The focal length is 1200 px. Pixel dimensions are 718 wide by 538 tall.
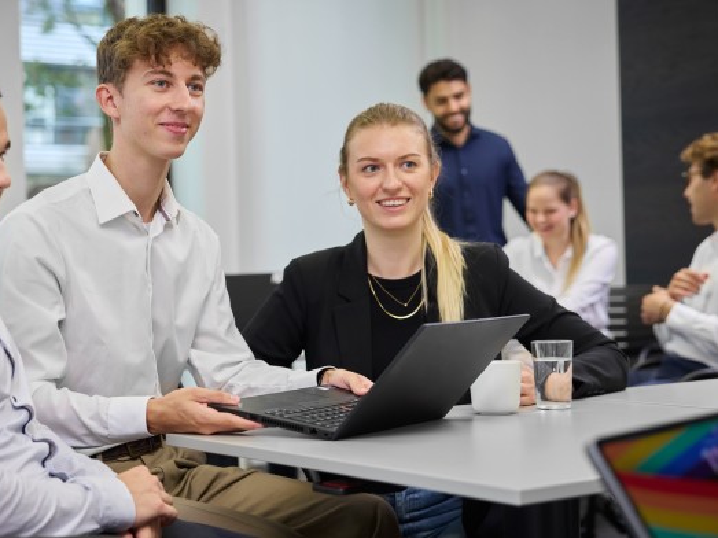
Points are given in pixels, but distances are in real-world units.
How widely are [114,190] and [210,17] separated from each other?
14.3 feet

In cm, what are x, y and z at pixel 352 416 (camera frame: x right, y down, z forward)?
(-1, 23, 185)

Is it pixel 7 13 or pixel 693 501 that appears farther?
pixel 7 13

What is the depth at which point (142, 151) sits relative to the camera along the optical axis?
2421mm

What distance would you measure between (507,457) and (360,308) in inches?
38.6

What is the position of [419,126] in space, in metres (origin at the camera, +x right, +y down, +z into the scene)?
(0.14, -0.33, 2.76)

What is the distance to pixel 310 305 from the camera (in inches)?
106

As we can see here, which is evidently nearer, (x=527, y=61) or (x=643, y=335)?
(x=643, y=335)

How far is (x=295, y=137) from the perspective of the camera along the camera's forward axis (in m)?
6.85

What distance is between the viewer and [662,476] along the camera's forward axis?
1005 mm

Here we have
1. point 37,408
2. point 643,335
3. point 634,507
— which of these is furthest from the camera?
point 643,335

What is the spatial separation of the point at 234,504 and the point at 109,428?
263mm

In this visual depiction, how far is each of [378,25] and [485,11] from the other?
70 centimetres

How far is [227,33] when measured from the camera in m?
6.64

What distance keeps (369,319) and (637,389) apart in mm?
579

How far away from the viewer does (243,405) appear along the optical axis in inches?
80.3

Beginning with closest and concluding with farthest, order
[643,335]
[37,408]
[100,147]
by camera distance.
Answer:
[37,408] → [643,335] → [100,147]

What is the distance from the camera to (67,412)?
6.92ft

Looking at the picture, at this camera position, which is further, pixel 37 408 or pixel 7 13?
pixel 7 13

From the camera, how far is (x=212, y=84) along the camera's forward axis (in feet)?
21.6

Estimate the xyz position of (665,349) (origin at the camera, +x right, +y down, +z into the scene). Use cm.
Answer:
(113, 30, 450)

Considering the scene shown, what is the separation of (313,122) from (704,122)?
2.29 m

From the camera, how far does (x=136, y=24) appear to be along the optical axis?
2.41 meters
